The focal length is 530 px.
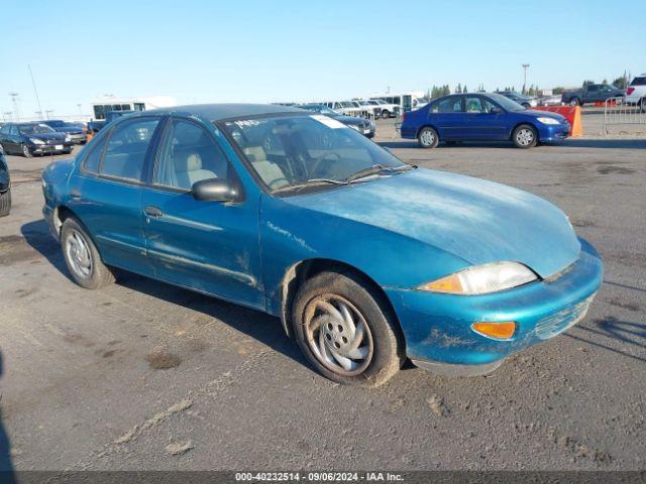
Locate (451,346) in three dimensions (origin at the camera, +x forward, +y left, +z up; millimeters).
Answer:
(2707, -657, -533)

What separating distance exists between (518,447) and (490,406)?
344mm

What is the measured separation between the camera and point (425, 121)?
15.9 meters

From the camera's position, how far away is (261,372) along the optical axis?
3.33 meters

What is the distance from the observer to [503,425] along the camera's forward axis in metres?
2.71

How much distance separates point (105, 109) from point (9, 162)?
24955 mm

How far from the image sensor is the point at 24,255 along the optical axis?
20.7 ft

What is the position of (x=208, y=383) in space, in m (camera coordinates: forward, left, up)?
(3.25, 0.70, -0.87)

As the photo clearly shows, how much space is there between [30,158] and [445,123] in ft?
52.6

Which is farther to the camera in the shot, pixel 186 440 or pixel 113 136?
pixel 113 136

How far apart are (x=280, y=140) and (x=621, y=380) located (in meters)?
2.67

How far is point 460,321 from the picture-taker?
263 cm

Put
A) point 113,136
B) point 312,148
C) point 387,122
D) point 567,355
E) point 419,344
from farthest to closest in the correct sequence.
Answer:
point 387,122 → point 113,136 → point 312,148 → point 567,355 → point 419,344

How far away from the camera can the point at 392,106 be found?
150ft

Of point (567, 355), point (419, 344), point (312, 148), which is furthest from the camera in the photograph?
point (312, 148)

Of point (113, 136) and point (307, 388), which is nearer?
point (307, 388)

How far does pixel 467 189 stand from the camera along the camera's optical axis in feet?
12.1

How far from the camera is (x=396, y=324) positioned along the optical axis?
288 centimetres

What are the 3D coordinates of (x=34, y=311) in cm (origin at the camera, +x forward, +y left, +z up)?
(456, 248, -59)

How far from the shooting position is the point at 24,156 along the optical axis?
21719mm

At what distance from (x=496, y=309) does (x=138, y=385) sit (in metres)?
2.17

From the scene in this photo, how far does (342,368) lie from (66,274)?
146 inches

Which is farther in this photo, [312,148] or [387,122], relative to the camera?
[387,122]
